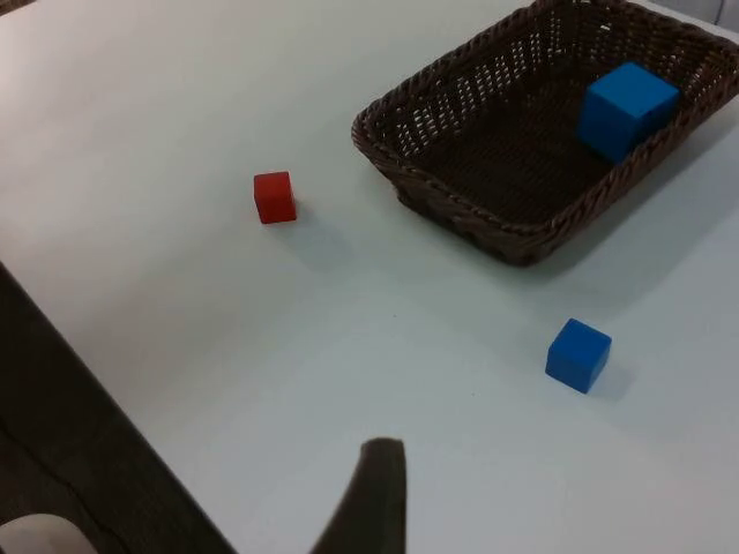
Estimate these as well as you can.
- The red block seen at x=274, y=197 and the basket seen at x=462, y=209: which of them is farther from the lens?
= red block
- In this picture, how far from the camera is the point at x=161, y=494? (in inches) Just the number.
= 51
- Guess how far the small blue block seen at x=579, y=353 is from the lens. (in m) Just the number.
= 0.44
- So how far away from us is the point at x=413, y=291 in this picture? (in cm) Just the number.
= 53
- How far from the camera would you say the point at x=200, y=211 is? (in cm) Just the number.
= 61
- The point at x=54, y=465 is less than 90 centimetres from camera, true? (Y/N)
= N.
